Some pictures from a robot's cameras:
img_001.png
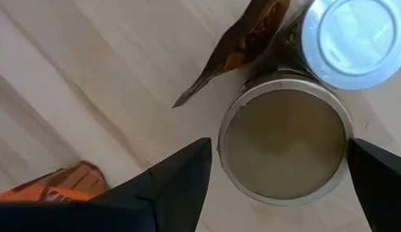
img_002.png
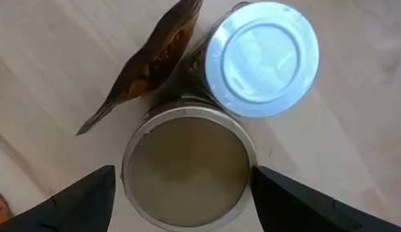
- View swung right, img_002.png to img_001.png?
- no
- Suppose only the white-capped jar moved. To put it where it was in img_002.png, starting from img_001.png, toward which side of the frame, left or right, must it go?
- left
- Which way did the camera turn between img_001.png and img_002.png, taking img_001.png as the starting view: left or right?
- right
